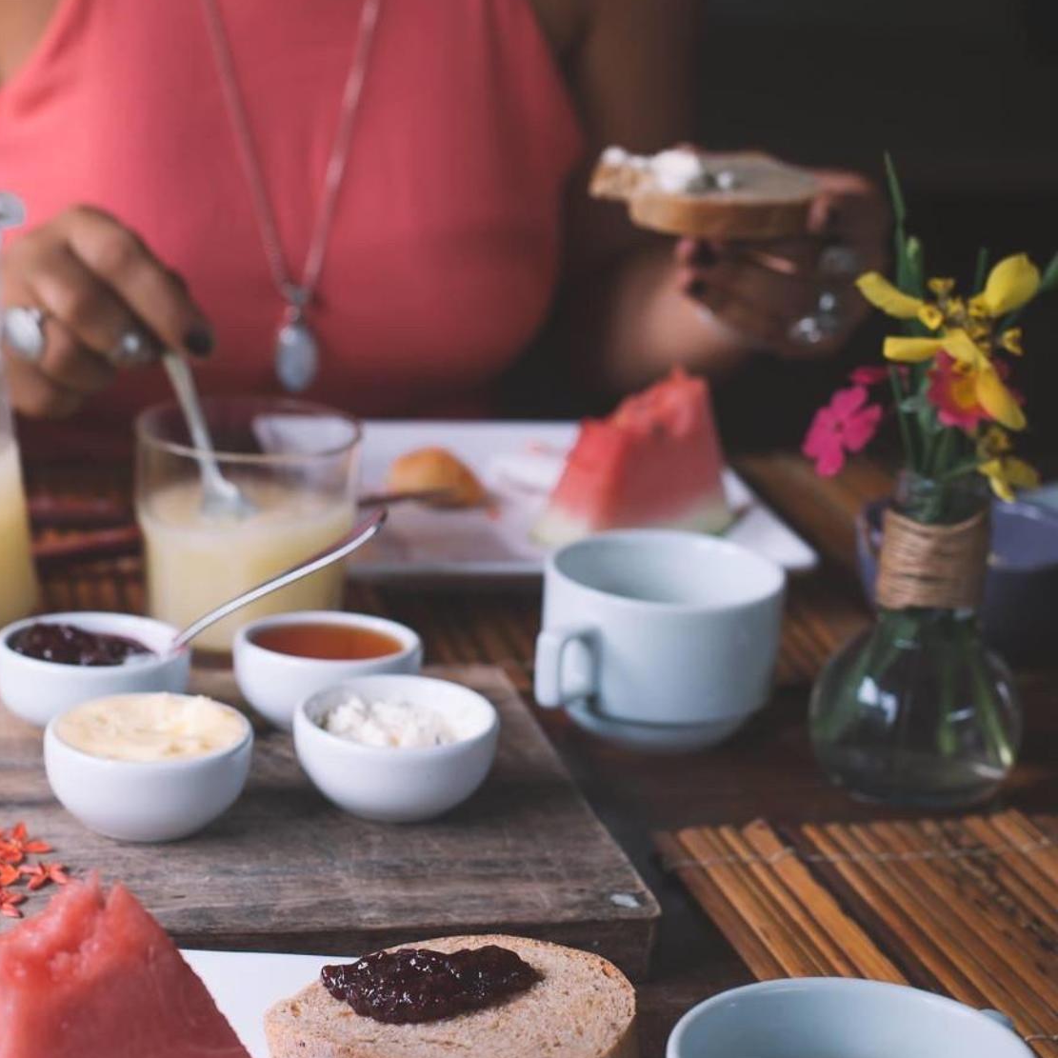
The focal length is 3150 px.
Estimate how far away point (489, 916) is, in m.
0.875
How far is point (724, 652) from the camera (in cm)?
99.2
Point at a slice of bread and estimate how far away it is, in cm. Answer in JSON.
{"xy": [477, 1053], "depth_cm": 77.0}
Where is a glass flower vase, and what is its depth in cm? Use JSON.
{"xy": [923, 664], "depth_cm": 96.8}
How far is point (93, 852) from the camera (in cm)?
89.3
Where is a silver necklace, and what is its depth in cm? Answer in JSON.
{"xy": [218, 34], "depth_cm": 148.8}
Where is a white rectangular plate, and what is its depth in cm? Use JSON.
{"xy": [510, 507], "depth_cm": 124.2}
